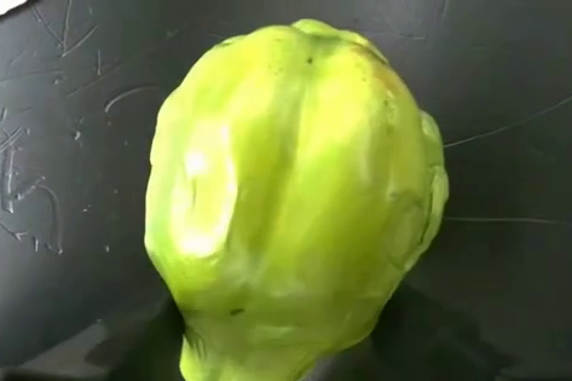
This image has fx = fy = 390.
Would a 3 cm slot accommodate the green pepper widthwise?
No
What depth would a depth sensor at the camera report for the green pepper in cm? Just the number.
6.9
